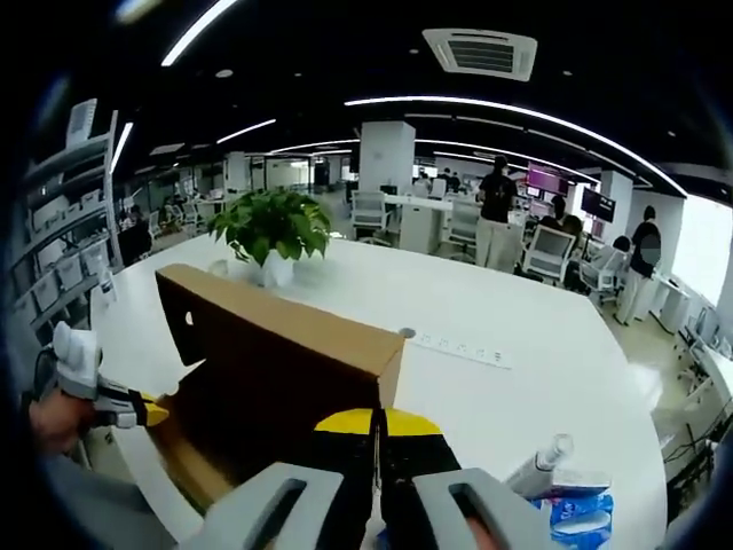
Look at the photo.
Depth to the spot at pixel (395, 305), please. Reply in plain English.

The spot at pixel (395, 305) sits about 65 cm away.

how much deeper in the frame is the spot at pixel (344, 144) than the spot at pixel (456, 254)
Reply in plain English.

The gap is 188 cm.

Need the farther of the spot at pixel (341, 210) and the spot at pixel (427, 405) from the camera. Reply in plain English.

That would be the spot at pixel (341, 210).

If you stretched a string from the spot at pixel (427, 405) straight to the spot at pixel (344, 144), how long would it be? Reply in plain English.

It's about 613 cm.

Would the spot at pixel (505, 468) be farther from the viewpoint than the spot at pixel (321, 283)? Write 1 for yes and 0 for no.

0

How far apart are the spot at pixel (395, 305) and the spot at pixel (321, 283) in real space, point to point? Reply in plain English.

Somewhere around 26 cm.

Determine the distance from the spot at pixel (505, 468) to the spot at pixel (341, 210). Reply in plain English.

My estimate is 483 cm.

